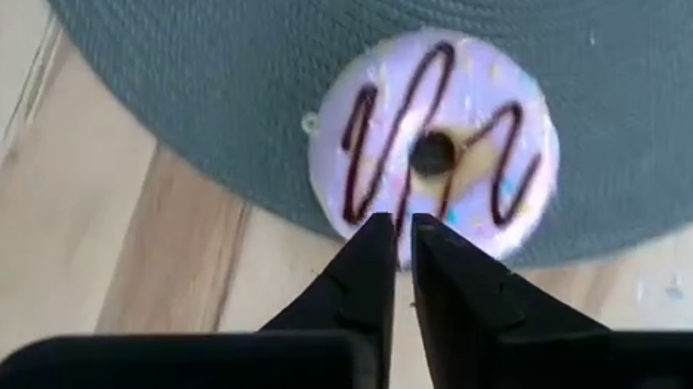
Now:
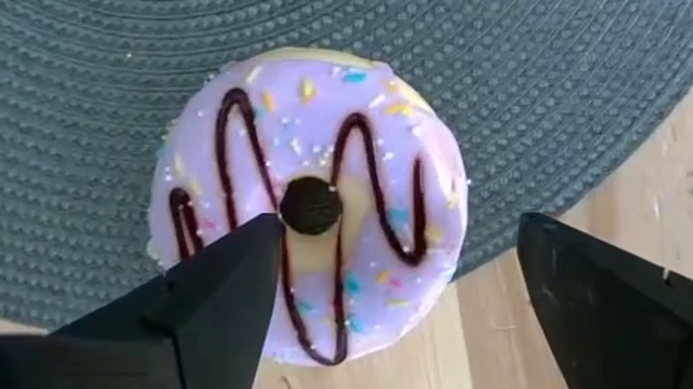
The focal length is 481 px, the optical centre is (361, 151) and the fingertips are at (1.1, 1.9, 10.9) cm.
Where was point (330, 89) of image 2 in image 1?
[508, 79]
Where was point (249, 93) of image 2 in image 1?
[455, 52]
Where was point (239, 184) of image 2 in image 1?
[415, 105]
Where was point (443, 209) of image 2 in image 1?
[535, 201]
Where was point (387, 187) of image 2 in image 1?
[509, 163]
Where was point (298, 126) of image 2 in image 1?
[476, 90]
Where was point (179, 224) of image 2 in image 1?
[358, 109]
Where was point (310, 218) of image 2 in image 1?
[422, 163]
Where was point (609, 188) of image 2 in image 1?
[618, 261]
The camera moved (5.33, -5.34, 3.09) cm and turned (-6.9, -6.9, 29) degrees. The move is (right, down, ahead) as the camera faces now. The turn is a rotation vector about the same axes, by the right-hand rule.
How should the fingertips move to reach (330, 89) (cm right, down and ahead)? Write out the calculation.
Match in image 1: (508, 79)
Lens distortion: small
Corrected for the turn = (508, 79) rotated by (6.9, 6.9, -29) degrees = (504, -66)
Disparity in x = 504 − 330 = 174 px
Pixels from centre = 504 − 361 = 143 px
Depth = (focal length × move right − pixels from centre × move ahead) / disparity = (481 × 5.33 − 143 × 3.09) / 174 = (2563.73 − 441.87) / 174 = 2121.86 / 174 = 12.2 cm
Right of the camera = (x − centre x) × depth / focal length = (330 − 361) × 12.2 / 481 = -0.8 cm
Down from the camera = (y − centre y) × depth / focal length = (89 − 151) × 12.2 / 481 = -1.6 cm
From the fingertips = (right, down, depth) − fingertips = (-0.8, -1.6, 12.2) − (1.1, 1.9, 10.9) = (-1.9, -3.5, 1.3) cm
Would closing now pinch that exact spot? no
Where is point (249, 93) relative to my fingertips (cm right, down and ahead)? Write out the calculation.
Match in image 1: (455, 52)
Lens distortion: small
Corrected for the turn = (455, 52) rotated by (6.9, 6.9, -29) degrees = (440, -62)
Disparity in x = 440 − 249 = 191 px
Pixels from centre = 440 − 361 = 79 px
Depth = (focal length × move right − pixels from centre × move ahead) / disparity = (481 × 5.33 − 79 × 3.09) / 191 = (2563.73 − 244.11) / 191 = 2319.62 / 191 = 12.1 cm
Right of the camera = (x − centre x) × depth / focal length = (249 − 361) × 12.1 / 481 = -2.8 cm
Down from the camera = (y − centre y) × depth / focal length = (93 − 151) × 12.1 / 481 = -1.5 cm
From the fingertips = (right, down, depth) − fingertips = (-2.8, -1.5, 12.1) − (1.1, 1.9, 10.9) = (-3.9, -3.4, 1.2) cm
Would closing now pinch that exact spot? no
